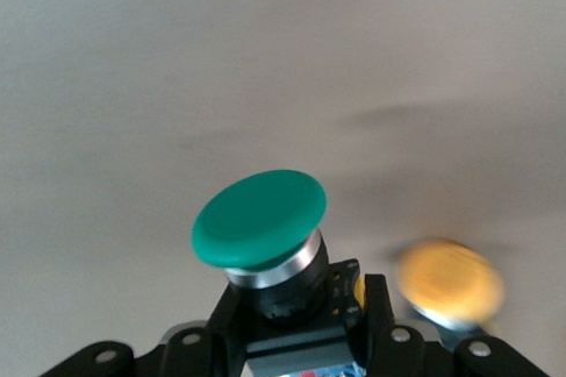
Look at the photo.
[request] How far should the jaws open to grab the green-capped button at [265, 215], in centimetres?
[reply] The green-capped button at [265, 215]: about 3.6 centimetres.
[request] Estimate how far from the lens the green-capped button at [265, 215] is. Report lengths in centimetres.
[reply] Roughly 11.7 centimetres from the viewpoint.
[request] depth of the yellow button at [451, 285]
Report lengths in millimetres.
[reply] Depth: 189 millimetres.
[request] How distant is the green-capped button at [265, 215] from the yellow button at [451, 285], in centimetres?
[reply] roughly 10.7 centimetres
